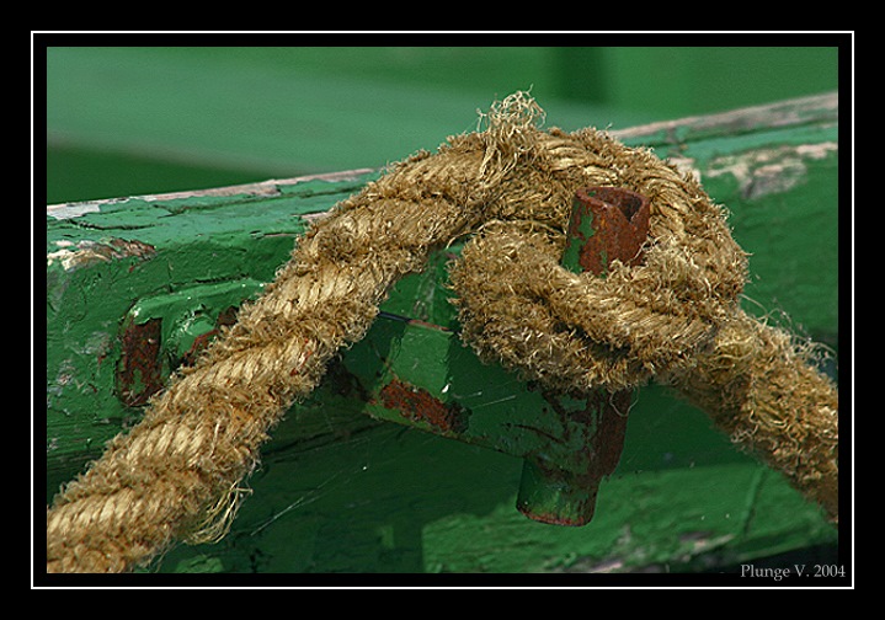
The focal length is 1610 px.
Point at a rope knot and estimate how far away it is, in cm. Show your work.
Location: (595, 300)
Edges: (454, 286), (742, 254)
Apparent size = √((742 − 454)² + (286 − 254)²) = 290 px
Actual size ≈ 10.5 cm
Distance = focal length × actual size ÷ apparent size = 1610 × 10.5 ÷ 290 = 58.3 cm
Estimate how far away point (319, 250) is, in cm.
59.1
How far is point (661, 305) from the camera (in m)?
0.572
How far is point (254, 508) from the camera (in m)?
0.695
